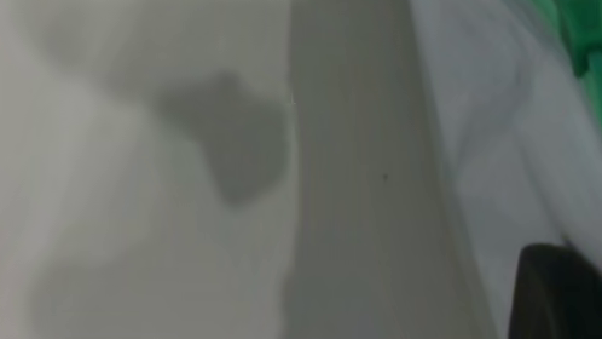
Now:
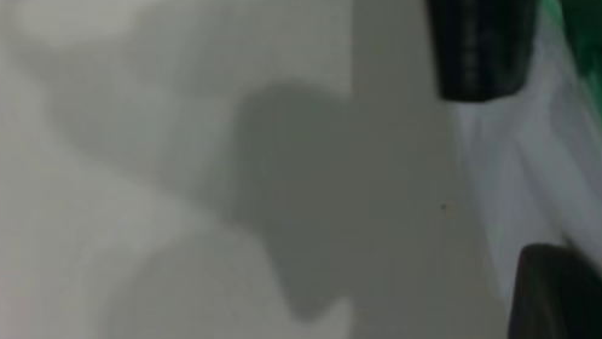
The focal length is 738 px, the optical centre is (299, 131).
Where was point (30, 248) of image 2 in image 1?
out of view
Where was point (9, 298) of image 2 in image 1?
out of view
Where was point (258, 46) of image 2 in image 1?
[224, 5]
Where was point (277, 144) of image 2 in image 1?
[233, 98]
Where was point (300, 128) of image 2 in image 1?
[257, 87]
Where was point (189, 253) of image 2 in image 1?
[136, 188]
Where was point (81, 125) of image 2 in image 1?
[41, 53]
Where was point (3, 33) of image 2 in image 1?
out of view
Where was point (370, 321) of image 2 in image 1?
[305, 272]
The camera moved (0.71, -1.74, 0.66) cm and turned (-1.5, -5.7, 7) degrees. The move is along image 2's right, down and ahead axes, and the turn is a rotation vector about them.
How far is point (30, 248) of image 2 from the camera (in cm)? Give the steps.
Match in image 1: out of view, so can't triangulate
Depth by eye ~ 18.3 cm
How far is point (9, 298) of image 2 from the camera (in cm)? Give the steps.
Match in image 1: out of view, so can't triangulate
Depth by eye ~ 17.7 cm
